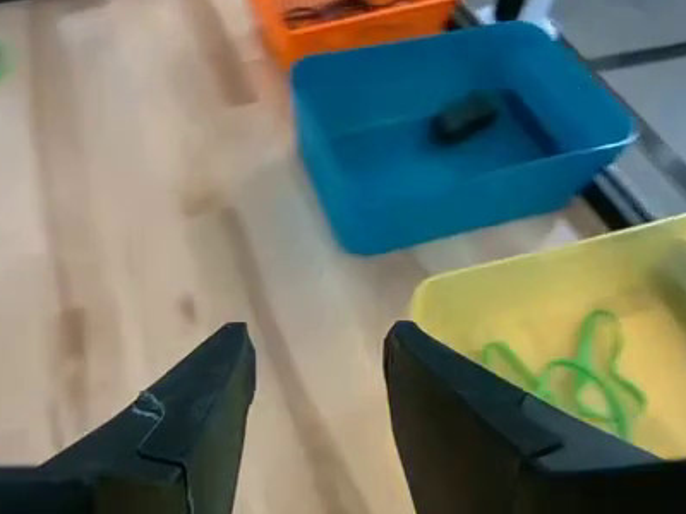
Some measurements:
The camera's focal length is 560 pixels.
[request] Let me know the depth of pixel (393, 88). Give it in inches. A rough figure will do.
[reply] about 16 inches
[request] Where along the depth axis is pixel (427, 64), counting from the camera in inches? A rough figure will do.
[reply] about 16 inches
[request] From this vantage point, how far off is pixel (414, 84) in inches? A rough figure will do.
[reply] about 16 inches
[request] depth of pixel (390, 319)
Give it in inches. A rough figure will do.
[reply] about 13 inches
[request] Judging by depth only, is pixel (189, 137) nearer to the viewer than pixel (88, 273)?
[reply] no
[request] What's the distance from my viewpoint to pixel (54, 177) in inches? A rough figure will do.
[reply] about 14 inches
